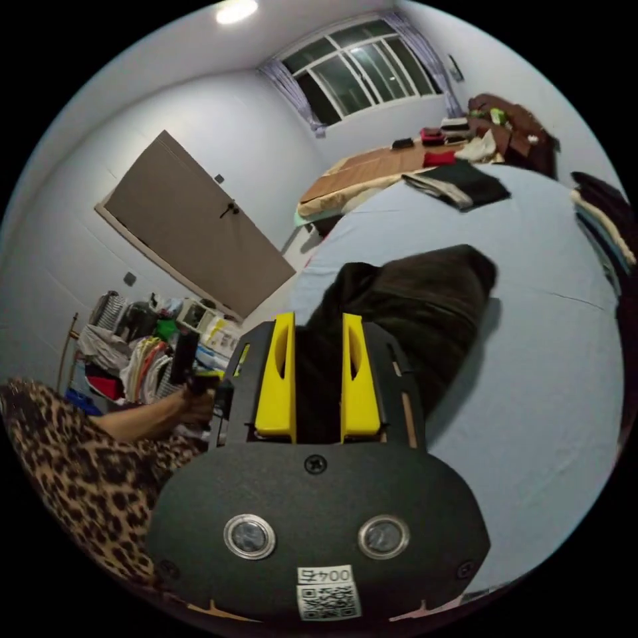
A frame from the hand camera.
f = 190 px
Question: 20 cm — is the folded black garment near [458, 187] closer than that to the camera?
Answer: No.

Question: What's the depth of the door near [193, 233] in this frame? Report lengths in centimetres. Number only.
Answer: 138.8

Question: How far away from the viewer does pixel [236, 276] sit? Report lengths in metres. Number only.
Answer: 1.842

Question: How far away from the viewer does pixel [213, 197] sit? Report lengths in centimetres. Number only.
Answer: 129.0

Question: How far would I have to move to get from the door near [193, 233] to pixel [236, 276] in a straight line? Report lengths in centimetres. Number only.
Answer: 64.5

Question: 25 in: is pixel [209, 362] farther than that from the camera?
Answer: Yes.

